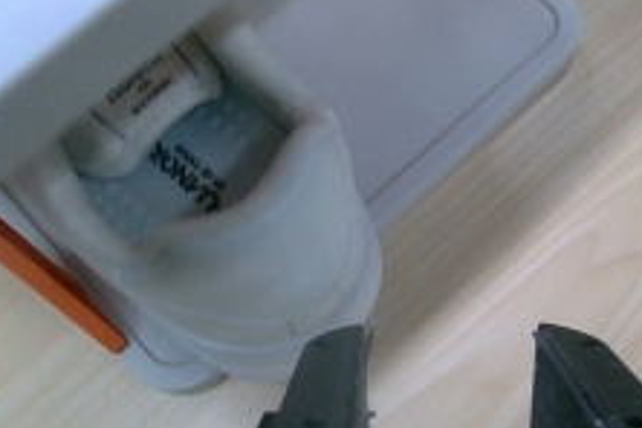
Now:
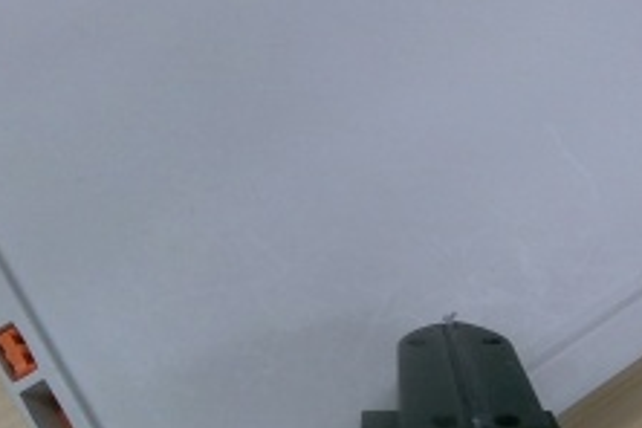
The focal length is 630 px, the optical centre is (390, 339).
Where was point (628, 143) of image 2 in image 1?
out of view
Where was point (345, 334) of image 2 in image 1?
out of view
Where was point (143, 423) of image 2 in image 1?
out of view
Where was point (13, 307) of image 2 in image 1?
out of view
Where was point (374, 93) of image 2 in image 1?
out of view
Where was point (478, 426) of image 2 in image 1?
on the gripper
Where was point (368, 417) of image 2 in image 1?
on the gripper
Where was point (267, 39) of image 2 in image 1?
out of view
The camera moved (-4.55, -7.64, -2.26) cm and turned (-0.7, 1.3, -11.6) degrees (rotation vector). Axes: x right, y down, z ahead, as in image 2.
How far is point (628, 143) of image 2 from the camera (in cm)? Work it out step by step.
In image 1: out of view, so can't triangulate
Depth: about 13.3 cm
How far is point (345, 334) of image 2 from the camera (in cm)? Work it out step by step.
In image 1: out of view, so can't triangulate
Depth: about 12.4 cm
